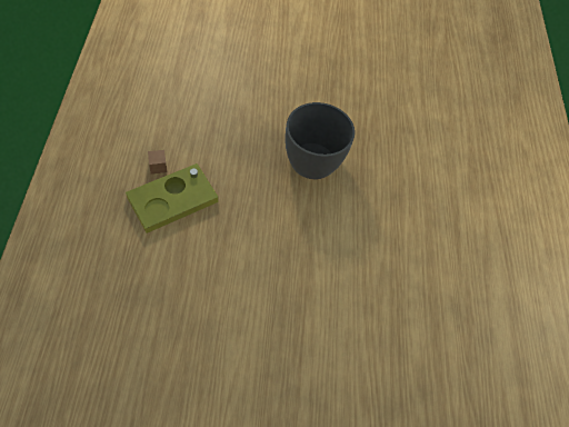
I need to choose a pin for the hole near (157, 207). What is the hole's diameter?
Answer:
37 mm
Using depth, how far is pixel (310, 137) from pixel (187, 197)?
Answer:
246 mm
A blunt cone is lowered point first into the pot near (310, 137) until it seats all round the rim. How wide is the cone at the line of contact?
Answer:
104 mm
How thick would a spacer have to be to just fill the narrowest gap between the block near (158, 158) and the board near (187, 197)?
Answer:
16 mm
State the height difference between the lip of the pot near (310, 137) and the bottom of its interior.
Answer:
84 mm
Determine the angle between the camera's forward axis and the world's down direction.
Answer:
32 deg
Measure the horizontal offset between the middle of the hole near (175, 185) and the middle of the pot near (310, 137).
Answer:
240 mm
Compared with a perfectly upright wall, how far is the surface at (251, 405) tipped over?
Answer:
90 deg
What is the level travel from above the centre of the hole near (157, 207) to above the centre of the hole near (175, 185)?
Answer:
50 mm
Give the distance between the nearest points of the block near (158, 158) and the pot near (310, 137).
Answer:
196 mm
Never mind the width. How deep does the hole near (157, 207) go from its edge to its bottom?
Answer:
5 mm
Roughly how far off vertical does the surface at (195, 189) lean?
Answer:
90 deg
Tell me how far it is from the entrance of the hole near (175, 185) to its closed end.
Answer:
15 mm
